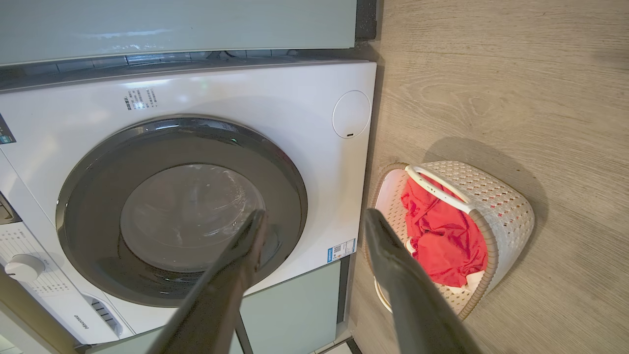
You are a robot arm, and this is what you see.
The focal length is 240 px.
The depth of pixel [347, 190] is 69 cm.
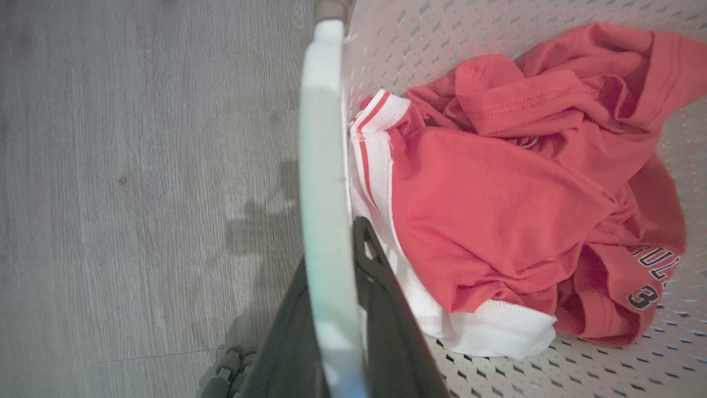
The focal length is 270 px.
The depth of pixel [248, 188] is 36 cm.
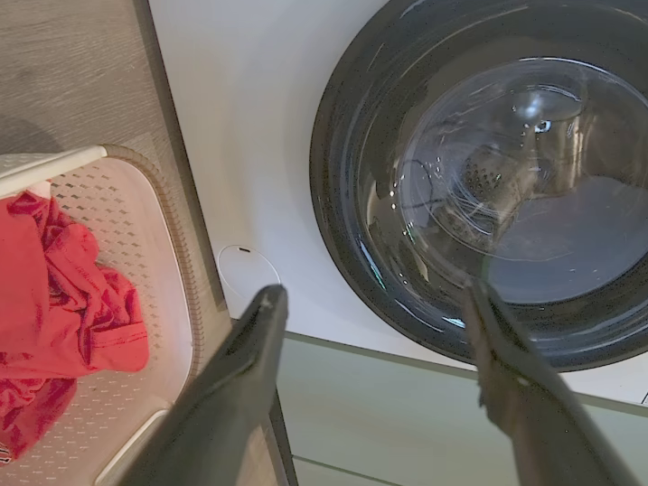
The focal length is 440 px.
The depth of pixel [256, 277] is 71 cm.
